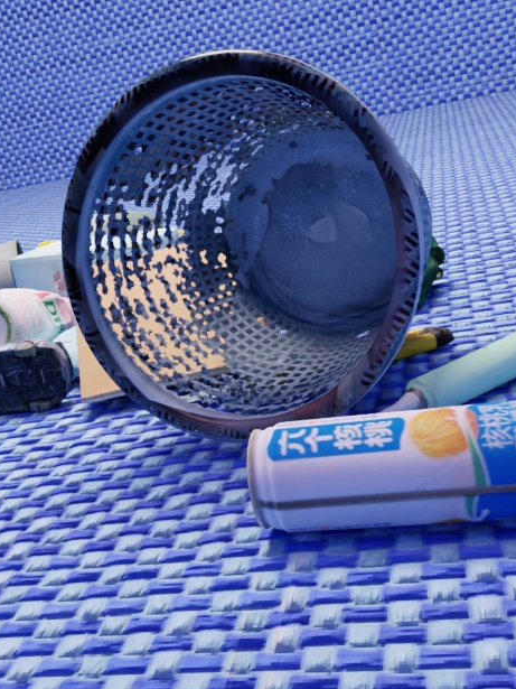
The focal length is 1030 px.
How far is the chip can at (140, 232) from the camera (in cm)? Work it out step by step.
Opposite edges: (33, 246), (179, 232)
True size across the view ≈ 16.3 cm
Size in pixels = √((179 − 33)² + (246 − 232)²) = 147 px
Depth = focal length × true size ÷ size in pixels = 1030 × 16.3 ÷ 147 = 114.2 cm
